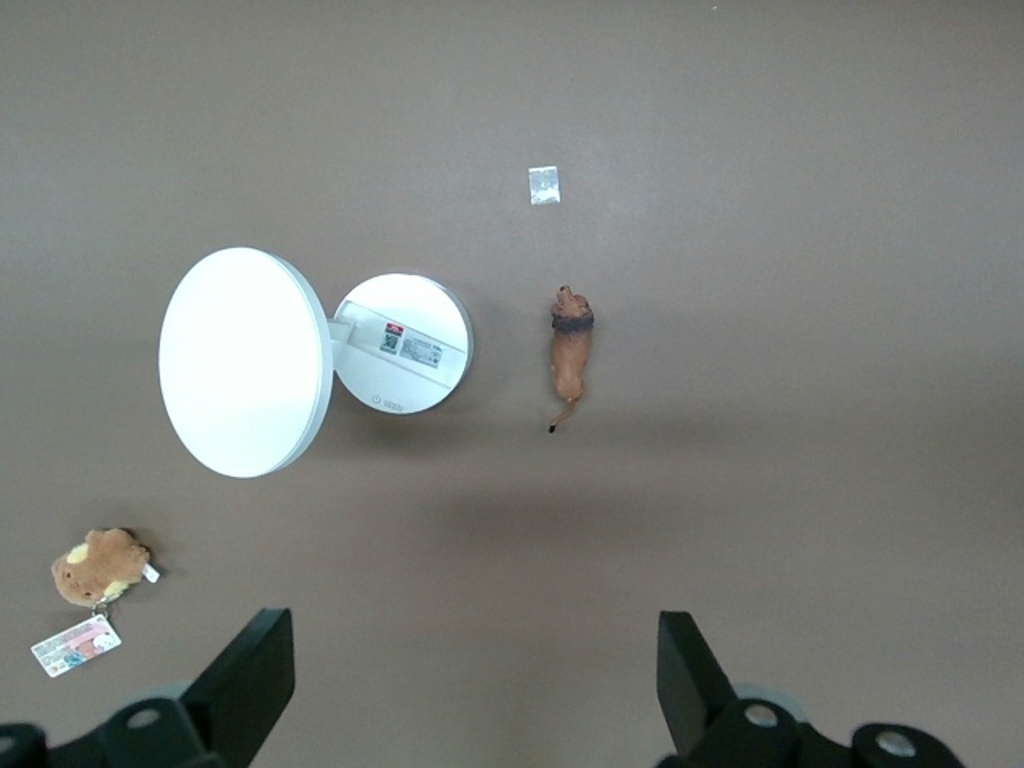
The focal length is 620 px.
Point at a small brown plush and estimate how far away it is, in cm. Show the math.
Position in the image: (108, 564)
Opposite edges: (66, 597), (135, 538)
Span in the image = sqrt((135 - 66)**2 + (597 - 538)**2) = 91 px
Real span ~ 8.1 cm
Distance from the camera = focal length * real span / span in the image = 620 * 8.1 / 91 = 55.2 cm
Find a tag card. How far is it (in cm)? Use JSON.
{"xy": [90, 639], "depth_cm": 61.1}
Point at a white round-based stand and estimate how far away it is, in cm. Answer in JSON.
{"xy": [250, 344], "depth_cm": 31.4}
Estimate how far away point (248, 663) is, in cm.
12.6
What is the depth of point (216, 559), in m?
0.595
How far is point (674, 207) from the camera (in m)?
0.520
